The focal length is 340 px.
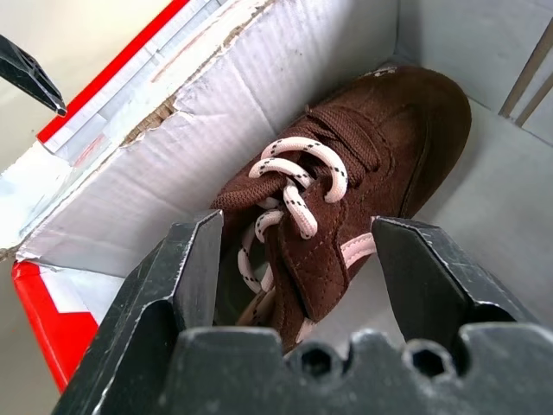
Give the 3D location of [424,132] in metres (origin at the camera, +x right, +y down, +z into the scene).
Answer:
(0.073, -0.036, 0.163)

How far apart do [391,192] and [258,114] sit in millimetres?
82

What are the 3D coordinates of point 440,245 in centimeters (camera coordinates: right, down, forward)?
(3.7, 0.8, 7.4)

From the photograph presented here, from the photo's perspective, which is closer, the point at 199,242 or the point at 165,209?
the point at 199,242

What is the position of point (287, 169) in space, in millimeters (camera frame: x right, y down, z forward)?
(7, -17, 154)

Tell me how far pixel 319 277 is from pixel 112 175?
10.3cm

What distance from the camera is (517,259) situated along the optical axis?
0.16 m

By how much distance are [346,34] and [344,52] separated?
0.01 meters

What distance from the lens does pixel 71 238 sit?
0.16 meters

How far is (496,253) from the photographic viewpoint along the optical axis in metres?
0.16

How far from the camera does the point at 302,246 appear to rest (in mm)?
135

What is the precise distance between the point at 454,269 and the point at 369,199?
8.5 cm

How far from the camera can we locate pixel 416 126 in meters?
0.16

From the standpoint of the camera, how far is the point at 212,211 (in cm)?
11.6

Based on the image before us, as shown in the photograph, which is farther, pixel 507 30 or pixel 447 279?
pixel 507 30

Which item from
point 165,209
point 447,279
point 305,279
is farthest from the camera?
point 165,209

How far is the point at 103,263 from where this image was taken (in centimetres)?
18.9

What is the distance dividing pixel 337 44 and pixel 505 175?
0.11 metres

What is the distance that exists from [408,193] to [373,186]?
22mm

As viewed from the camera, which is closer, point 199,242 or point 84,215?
point 199,242

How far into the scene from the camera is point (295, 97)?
19.6 cm

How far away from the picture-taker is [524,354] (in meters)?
0.05

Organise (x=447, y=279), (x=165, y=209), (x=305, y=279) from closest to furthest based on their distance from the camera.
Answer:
(x=447, y=279) → (x=305, y=279) → (x=165, y=209)
